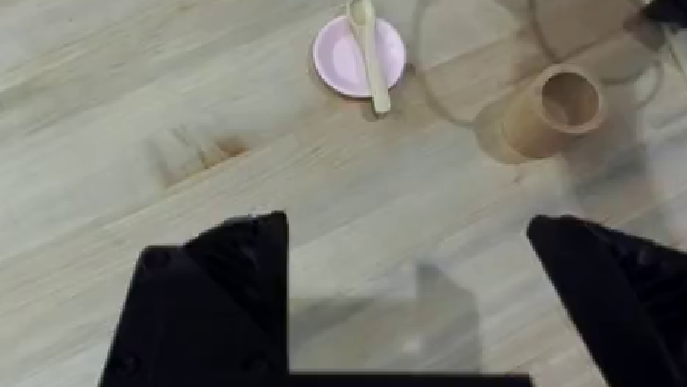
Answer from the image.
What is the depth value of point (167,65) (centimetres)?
45.2 cm
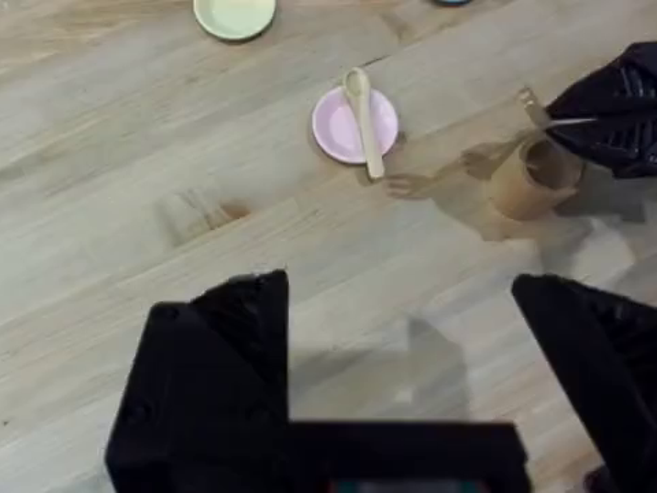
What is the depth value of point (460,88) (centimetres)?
49.8 cm
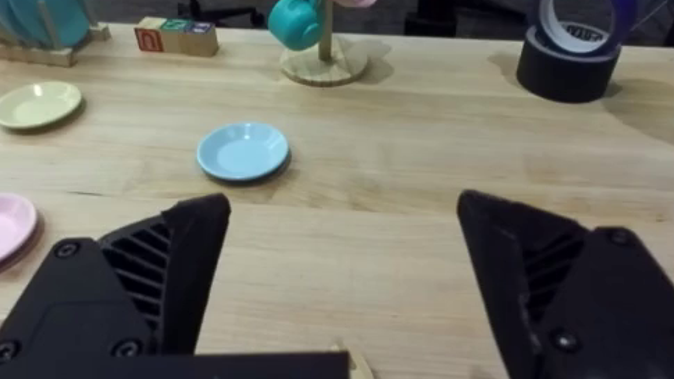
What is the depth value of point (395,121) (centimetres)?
49.0 cm
